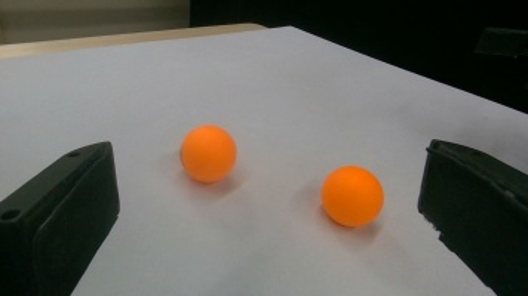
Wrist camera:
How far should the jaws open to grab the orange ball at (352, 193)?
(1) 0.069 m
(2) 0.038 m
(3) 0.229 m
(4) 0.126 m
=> (2)
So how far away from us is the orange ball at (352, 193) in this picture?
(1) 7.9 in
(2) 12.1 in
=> (1)
